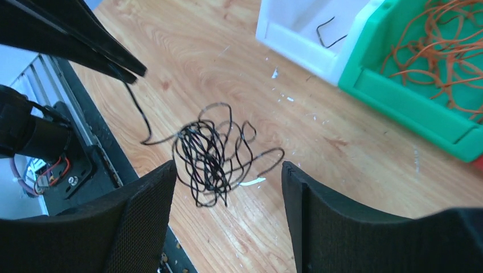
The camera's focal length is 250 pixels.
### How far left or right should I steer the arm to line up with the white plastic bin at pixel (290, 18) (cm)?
right: 7.0cm

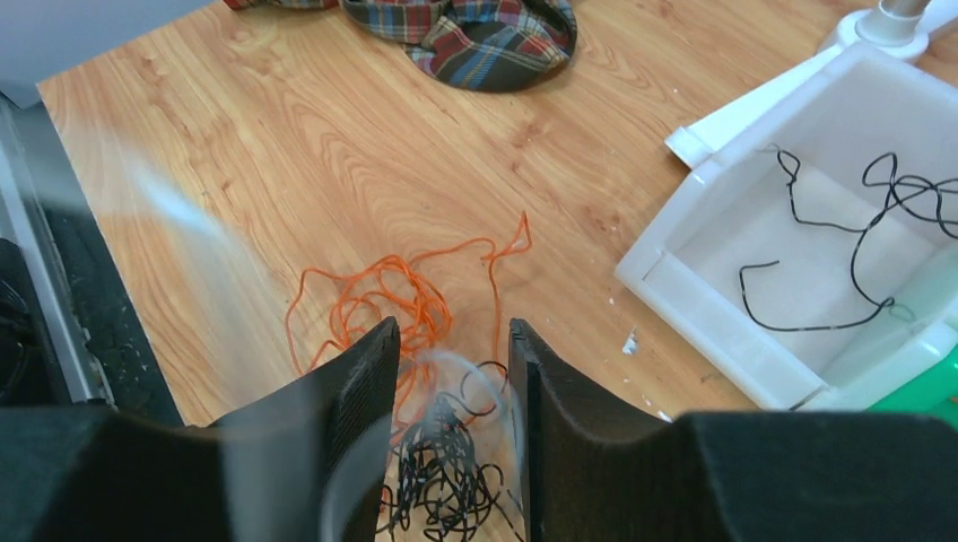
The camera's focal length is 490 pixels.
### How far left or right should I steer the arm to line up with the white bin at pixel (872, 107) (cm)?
right: 22.6cm

